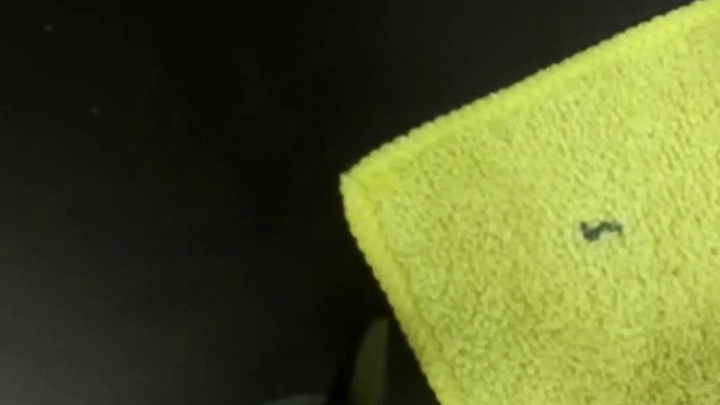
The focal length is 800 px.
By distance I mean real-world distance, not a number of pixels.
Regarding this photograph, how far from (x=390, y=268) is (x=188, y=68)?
0.057 m

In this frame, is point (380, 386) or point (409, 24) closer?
point (380, 386)

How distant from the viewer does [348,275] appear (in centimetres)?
16.9

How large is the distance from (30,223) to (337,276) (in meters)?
0.061

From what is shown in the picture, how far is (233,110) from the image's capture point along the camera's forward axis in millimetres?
167

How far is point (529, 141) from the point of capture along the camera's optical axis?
16.7cm

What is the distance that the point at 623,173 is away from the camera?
0.168 metres

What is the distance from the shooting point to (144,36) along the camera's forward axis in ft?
0.545

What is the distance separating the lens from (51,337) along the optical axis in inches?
6.64

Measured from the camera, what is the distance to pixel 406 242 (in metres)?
0.168

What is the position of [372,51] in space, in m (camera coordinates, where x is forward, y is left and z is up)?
(0.167, -0.003, 0.031)

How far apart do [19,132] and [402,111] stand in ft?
0.246

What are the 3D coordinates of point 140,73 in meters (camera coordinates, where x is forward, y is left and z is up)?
(0.166, 0.043, 0.025)

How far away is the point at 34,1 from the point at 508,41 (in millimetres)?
93

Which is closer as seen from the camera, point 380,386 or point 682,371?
point 380,386

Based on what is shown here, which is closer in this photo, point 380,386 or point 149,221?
point 380,386

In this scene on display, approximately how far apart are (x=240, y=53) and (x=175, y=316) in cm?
5.5

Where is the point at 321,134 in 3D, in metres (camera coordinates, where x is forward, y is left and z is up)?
(0.167, 0.008, 0.014)

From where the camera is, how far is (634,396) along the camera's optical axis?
170 mm

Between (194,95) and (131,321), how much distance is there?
0.155 ft

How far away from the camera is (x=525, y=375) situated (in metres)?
0.169
